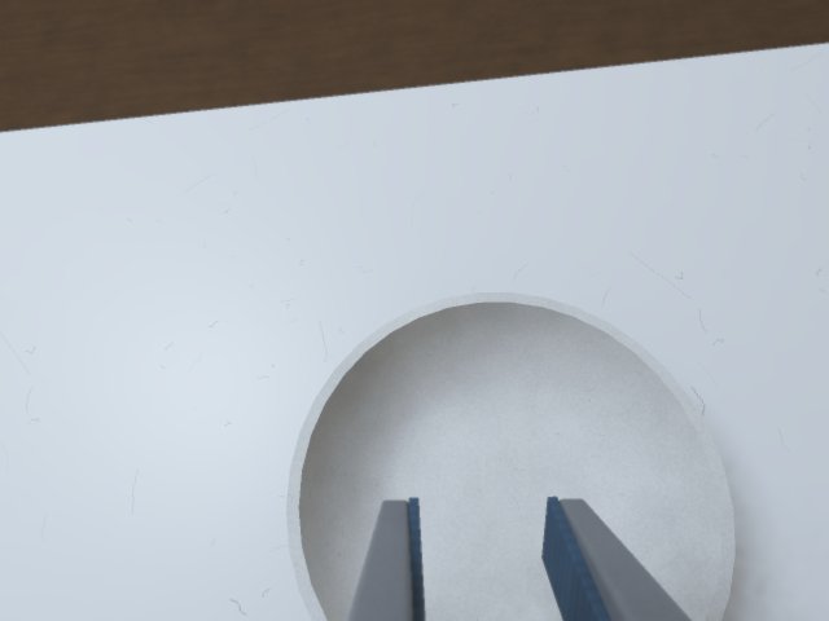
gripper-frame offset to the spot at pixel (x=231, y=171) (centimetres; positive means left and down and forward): (7.6, -5.5, 13.0)
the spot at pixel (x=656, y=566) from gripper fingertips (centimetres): 6.3
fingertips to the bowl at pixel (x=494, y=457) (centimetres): 5.7
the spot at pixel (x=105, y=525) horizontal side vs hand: left
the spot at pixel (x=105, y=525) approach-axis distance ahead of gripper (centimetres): 4.9
